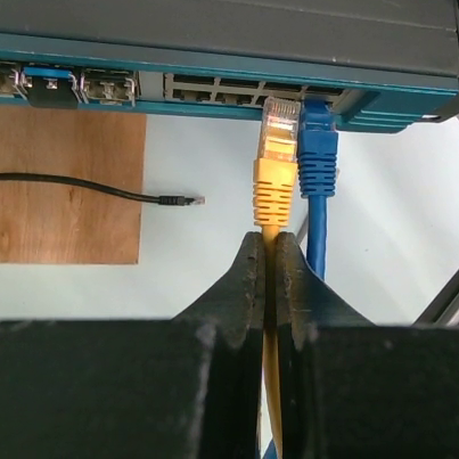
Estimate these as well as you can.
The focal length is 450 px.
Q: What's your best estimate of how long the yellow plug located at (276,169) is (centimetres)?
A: Around 4.2 cm long.
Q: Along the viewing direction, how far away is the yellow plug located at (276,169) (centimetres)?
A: About 14.2 cm from the camera.
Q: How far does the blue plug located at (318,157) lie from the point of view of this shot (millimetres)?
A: 149 mm or so.
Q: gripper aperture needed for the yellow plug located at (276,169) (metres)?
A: Maybe 0.013 m.
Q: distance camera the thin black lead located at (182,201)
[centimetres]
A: Around 41.7 cm.
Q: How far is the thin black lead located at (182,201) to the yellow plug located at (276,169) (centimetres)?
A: Just about 28.9 cm.
